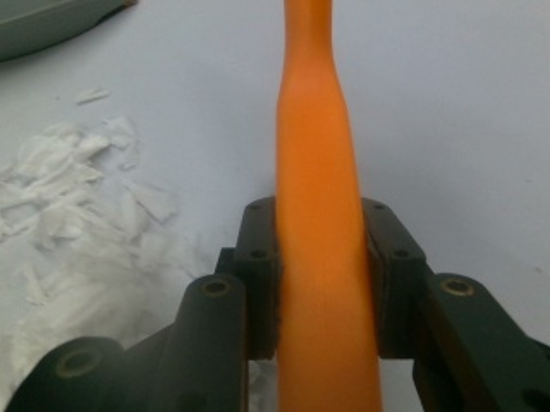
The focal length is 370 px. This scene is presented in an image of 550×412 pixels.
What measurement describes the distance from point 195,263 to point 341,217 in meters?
0.093

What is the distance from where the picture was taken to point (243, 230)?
9.0 centimetres

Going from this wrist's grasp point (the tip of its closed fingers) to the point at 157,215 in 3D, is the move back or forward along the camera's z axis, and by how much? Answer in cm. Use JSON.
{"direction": "forward", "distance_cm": 6.2}

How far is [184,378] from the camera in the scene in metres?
0.049

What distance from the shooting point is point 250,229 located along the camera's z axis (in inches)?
3.57

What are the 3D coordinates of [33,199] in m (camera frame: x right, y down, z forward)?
(-0.119, -0.003, 0.185)

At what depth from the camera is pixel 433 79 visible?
202 millimetres

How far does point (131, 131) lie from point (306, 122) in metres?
0.135

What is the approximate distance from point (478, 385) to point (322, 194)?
0.165 feet

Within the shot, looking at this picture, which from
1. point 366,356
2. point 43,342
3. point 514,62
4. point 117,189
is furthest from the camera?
point 514,62

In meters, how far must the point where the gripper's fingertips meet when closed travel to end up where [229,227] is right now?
0.065

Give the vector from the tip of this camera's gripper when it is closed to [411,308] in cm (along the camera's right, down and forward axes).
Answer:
(1.7, 1.5, -3.6)

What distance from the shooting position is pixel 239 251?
8.0 cm

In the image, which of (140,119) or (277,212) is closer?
(277,212)

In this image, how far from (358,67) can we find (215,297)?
7.10 inches

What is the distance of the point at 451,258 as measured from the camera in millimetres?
155

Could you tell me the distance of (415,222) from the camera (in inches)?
6.45

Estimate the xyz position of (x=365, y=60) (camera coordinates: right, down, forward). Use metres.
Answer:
(0.052, -0.083, 0.212)

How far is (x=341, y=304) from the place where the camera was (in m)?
0.078

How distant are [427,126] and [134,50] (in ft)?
0.586

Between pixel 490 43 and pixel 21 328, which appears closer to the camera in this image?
pixel 21 328

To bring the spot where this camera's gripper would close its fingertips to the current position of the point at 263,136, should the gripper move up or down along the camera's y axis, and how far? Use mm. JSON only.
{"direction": "up", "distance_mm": 42}

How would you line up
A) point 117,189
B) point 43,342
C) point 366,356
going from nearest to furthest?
point 366,356, point 43,342, point 117,189

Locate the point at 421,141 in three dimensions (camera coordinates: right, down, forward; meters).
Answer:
(0.073, -0.032, 0.184)

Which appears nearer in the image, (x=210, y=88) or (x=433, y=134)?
(x=433, y=134)

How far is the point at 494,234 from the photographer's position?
0.521 ft

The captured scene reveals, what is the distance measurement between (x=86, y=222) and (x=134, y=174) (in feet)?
0.104
